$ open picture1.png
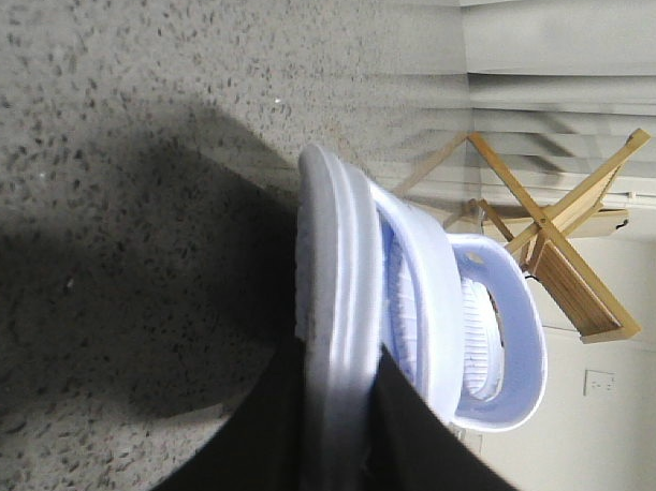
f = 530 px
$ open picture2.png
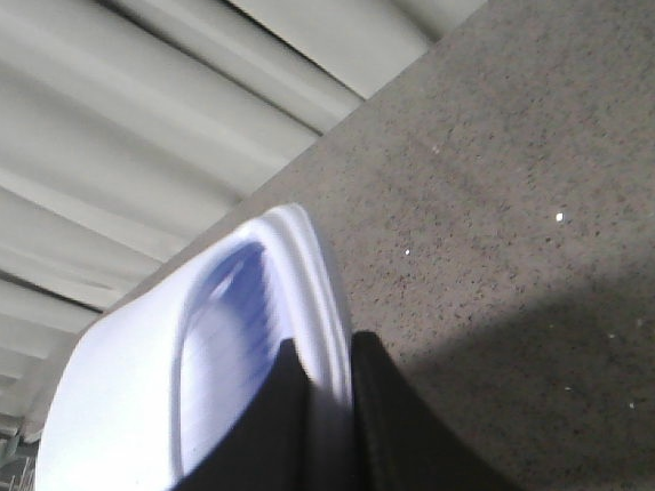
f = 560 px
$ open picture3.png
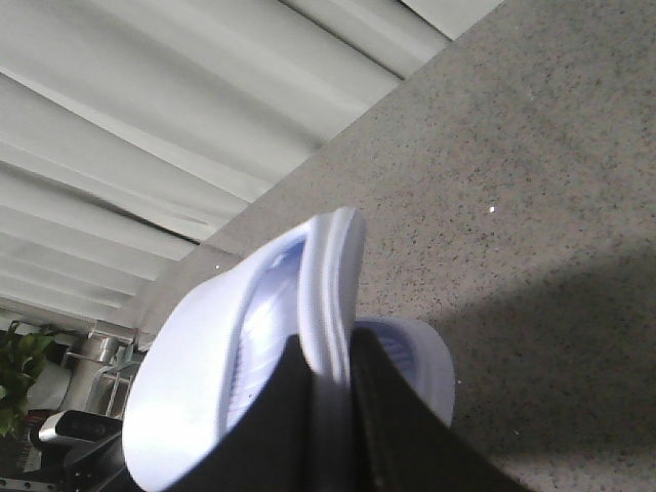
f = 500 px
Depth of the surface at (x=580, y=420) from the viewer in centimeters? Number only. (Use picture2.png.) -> 29.7
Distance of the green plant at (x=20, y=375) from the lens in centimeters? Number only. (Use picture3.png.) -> 144.2
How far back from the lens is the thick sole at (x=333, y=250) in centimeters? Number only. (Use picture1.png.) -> 10.1
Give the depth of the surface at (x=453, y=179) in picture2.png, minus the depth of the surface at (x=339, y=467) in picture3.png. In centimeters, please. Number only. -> 36.4
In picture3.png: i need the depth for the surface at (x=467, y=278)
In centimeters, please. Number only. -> 38.3
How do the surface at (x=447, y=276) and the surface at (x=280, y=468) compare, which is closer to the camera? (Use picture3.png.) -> surface at (x=280, y=468)
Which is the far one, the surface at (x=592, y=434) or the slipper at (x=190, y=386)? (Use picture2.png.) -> surface at (x=592, y=434)
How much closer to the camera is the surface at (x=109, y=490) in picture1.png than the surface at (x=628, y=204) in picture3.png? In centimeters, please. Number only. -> 16.0
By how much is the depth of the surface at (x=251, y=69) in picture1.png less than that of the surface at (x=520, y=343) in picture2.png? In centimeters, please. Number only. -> 16.0
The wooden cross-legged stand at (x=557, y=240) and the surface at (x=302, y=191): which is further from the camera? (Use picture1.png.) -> wooden cross-legged stand at (x=557, y=240)
